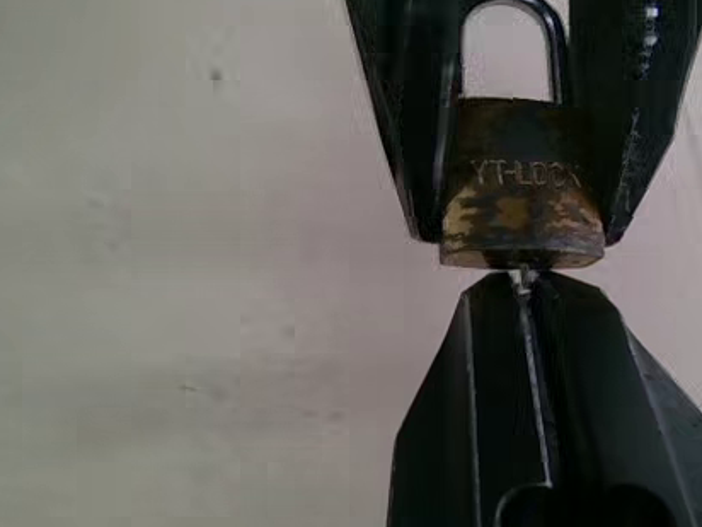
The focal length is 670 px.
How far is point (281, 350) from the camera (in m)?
0.16
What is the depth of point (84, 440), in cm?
13.6
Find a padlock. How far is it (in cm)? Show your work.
Location: (520, 210)
Opposite edges: (454, 127), (583, 127)
Span in pixels = 583 - 454 = 129 px
True span ~ 1.8 cm
Depth = focal length * true span / span in pixels = 670 * 1.8 / 129 = 9.3 cm
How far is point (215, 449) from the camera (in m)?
0.15
